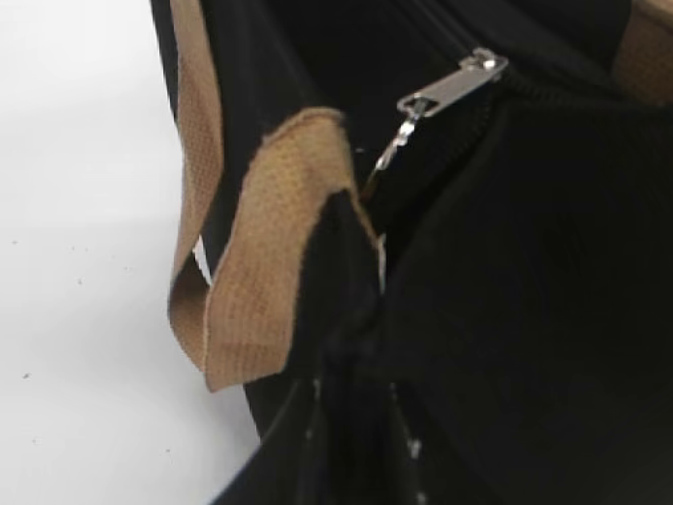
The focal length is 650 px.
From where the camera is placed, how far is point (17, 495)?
286 millimetres

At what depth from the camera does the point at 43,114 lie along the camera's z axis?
0.471m

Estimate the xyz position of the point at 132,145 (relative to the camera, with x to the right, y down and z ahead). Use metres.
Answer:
(-0.132, -0.069, 0.426)

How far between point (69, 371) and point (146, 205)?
0.109 meters

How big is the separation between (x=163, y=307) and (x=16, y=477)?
9.9 cm

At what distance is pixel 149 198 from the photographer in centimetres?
39.0

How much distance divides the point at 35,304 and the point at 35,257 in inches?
1.46

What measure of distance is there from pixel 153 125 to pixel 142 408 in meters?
0.208

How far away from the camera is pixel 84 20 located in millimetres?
545

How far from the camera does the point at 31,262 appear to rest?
0.377m

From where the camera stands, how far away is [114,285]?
35.2 cm

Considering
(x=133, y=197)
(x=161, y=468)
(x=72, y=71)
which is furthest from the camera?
(x=72, y=71)

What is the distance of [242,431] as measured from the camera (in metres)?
0.281

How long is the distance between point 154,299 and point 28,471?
96mm

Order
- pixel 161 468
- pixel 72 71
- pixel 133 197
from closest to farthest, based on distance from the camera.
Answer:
pixel 161 468
pixel 133 197
pixel 72 71

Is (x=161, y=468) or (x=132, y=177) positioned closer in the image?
(x=161, y=468)

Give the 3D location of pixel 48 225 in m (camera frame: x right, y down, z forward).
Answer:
(-0.172, -0.016, 0.395)

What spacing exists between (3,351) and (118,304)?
0.063 metres

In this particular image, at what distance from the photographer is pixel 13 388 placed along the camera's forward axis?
0.323 metres

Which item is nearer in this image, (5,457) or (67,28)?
(5,457)

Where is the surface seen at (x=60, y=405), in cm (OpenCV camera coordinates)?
(-13.0, 7.2, 31.1)

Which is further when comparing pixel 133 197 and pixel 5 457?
pixel 133 197

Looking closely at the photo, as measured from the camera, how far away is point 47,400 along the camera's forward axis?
31.4 cm
